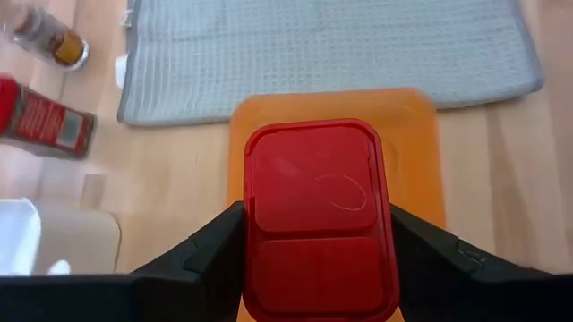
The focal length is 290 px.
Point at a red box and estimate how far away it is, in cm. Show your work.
Location: (315, 210)
Edge pixels: (246, 220), (390, 220)
Span in pixels = 390 − 246 = 144 px
Real span ≈ 4.4 cm
Distance = focal length × real span / span in pixels = 290 × 4.4 / 144 = 8.9 cm
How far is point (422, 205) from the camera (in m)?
0.17
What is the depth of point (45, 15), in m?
0.26
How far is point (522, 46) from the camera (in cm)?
23.2
